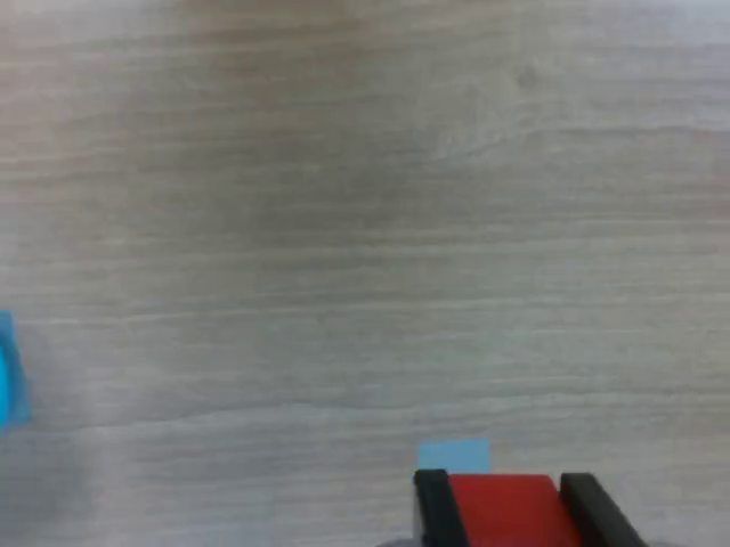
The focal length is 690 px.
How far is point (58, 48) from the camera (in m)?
0.219
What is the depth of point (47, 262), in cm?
23.8
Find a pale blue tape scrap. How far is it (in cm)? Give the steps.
Pixel: (464, 456)
Endpoints: (419, 456), (488, 456)
Size in pixels = 488 - 419 = 69 px
Physical size ≈ 2.7 cm
Depth = focal length * physical size / size in pixels = 690 * 2.7 / 69 = 27.0 cm
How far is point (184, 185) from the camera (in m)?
0.234
